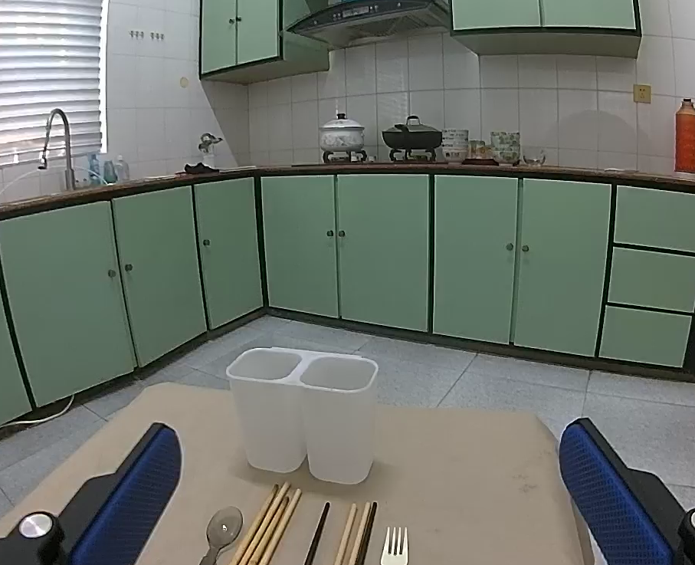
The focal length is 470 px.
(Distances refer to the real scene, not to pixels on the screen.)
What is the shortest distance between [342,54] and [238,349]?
1.704m

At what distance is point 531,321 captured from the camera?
1747mm

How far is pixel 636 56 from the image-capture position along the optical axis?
5.333 ft

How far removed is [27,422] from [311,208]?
1.527 meters

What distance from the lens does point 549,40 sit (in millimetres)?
1629

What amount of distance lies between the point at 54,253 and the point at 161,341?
1.996 ft

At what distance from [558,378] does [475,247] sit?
60.5 centimetres

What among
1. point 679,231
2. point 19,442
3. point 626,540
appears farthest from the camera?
point 679,231

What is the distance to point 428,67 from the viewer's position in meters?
2.225

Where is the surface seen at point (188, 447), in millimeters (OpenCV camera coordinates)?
(-194, 198, 523)

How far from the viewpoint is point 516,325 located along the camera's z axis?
1.784 metres

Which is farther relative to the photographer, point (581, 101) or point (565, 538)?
point (581, 101)

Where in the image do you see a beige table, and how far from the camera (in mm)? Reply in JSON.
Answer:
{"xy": [486, 534], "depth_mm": 368}

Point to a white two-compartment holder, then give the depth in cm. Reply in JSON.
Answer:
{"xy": [303, 415], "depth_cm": 44.3}

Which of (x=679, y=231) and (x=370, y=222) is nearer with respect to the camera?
(x=679, y=231)

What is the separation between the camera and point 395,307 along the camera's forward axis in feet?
6.763

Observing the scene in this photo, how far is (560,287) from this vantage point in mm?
1652

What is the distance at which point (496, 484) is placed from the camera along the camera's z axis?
1.427ft

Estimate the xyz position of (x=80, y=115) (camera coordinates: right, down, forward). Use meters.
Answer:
(-1.279, -0.795, 1.887)
